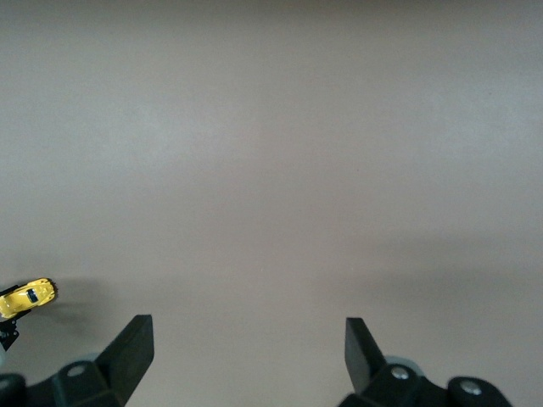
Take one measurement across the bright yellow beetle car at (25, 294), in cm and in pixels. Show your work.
Real size ≈ 4.1 cm
Edges: (22, 286), (31, 308)
Apparent size = √((31 − 22)² + (308 − 286)²) = 24 px
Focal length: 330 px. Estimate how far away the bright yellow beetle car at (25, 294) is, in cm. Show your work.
Distance = focal length × real size ÷ apparent size = 330 × 4.1 ÷ 24 = 56.4 cm
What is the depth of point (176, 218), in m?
0.583
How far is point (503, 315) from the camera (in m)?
0.567
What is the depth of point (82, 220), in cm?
59.2
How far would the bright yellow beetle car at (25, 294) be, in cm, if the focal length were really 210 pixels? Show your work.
Distance = focal length × real size ÷ apparent size = 210 × 4.1 ÷ 24 = 35.9 cm
